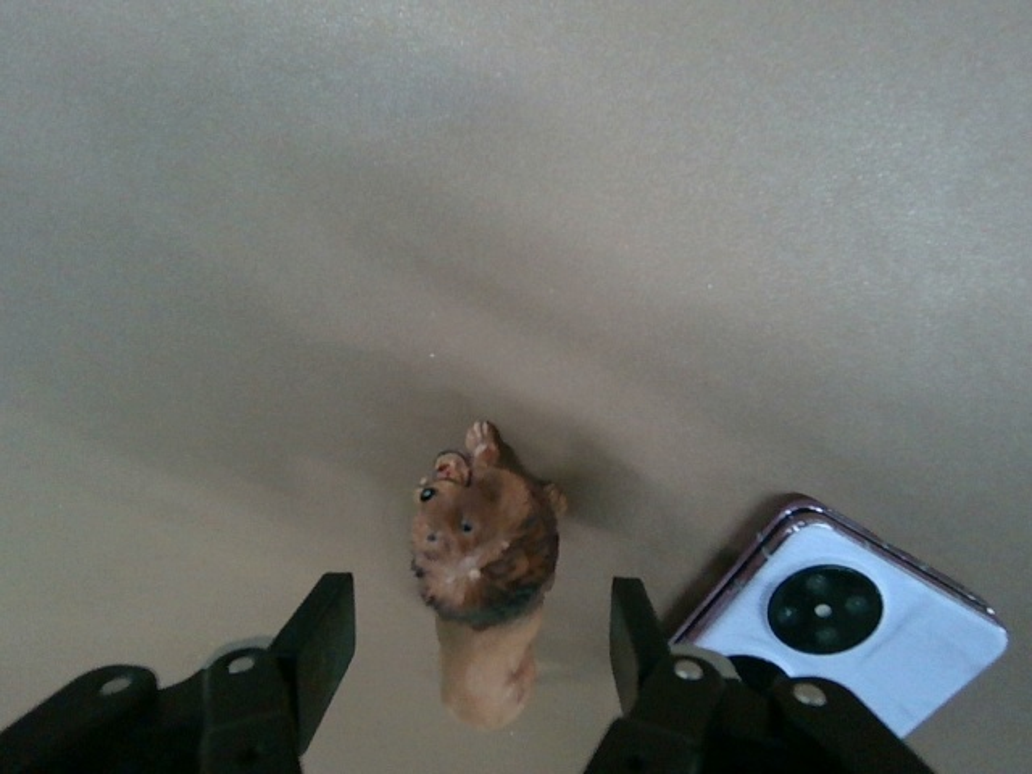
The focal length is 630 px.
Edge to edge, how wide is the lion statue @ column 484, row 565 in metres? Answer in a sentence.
I'd say 0.031 meters.
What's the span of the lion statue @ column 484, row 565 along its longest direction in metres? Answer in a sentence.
I'd put the lion statue @ column 484, row 565 at 0.078 meters.
